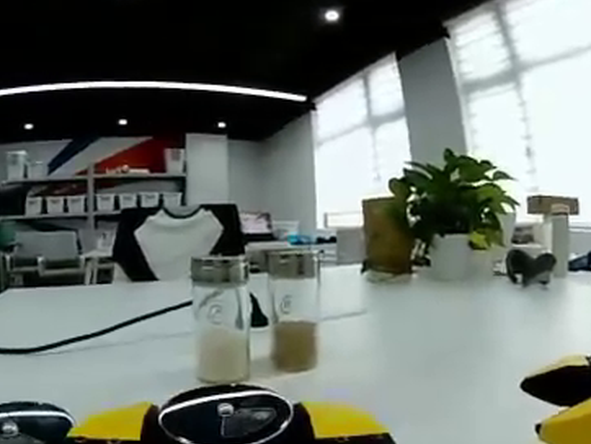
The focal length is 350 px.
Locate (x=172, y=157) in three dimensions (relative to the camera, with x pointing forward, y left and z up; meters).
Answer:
(4.941, 1.844, 1.014)

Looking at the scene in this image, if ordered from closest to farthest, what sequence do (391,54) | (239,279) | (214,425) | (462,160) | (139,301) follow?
(214,425)
(239,279)
(139,301)
(462,160)
(391,54)

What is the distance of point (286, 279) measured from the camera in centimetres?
33.4

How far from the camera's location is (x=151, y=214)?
1.178 meters

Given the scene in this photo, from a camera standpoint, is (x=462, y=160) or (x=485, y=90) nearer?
(x=462, y=160)

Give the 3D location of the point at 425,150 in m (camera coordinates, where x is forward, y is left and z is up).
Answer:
(2.915, -1.188, 0.647)

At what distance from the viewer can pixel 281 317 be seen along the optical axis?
0.335 meters

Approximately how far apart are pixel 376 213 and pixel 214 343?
94.2 cm

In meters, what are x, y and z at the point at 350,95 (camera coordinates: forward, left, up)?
(3.913, -0.698, 1.512)

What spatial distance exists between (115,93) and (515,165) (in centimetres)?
464.4

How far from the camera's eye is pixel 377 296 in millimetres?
735

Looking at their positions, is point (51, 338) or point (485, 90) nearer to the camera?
point (51, 338)

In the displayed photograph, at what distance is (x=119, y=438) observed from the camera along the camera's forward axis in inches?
2.65

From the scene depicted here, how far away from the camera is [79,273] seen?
357.2 cm

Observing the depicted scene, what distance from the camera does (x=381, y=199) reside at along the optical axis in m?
1.147

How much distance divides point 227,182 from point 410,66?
3.429m

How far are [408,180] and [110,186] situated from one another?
4802 mm

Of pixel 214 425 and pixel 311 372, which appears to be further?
pixel 311 372

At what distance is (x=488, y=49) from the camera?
86.50 inches

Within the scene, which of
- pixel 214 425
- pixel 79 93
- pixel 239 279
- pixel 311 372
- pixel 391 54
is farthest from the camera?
pixel 79 93

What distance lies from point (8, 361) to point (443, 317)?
639mm

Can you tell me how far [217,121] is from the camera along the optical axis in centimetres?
536.8

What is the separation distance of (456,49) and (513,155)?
3.437 ft
